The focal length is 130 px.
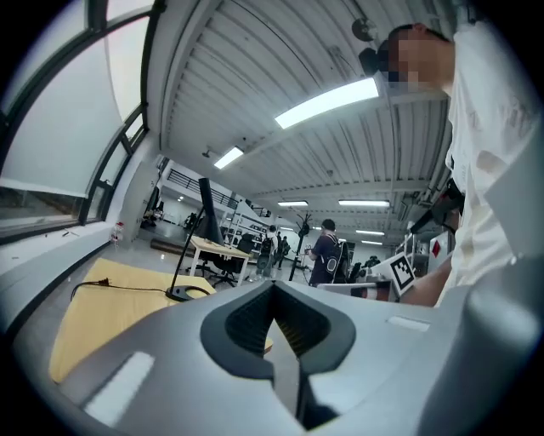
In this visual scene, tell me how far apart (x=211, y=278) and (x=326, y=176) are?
3.352 meters

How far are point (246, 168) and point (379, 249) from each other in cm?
600.7

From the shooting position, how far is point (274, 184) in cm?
392.1

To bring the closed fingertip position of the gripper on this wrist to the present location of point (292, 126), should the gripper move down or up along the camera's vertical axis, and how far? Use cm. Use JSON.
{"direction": "up", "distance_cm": 138.0}

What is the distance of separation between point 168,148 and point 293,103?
149.37 inches

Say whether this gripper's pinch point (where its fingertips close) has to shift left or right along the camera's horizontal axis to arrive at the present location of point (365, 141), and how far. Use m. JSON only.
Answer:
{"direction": "right", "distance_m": 1.461}

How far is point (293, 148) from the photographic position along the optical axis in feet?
7.414

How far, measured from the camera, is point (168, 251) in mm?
2859

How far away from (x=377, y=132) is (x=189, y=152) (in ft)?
14.209

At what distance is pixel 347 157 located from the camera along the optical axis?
2.000 meters

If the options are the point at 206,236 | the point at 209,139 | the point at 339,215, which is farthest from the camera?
the point at 339,215

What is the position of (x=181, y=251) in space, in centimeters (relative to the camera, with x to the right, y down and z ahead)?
(-250.4, 96.1, 310.9)

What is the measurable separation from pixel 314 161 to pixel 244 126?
151.1 centimetres

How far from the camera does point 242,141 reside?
2394 mm

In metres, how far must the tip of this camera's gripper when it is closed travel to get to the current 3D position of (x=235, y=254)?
2.118

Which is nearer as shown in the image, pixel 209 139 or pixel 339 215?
pixel 209 139

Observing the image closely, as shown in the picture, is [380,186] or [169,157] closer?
[380,186]

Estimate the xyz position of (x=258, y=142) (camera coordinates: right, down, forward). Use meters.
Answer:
(-0.232, -1.439, 2.259)

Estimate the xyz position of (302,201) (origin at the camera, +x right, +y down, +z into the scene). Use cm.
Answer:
(94.6, -48.4, 379.7)

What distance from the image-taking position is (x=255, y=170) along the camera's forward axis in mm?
3431

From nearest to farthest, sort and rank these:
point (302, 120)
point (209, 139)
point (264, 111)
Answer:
point (302, 120) < point (264, 111) < point (209, 139)

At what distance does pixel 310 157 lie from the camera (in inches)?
92.33

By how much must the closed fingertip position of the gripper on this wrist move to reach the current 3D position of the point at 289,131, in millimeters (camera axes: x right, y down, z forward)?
(273, -1354, 1612)

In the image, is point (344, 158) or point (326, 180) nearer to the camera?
point (344, 158)

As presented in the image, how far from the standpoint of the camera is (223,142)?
253.3cm

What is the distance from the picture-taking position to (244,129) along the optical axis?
207.1cm

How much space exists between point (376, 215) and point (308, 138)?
3.562 meters
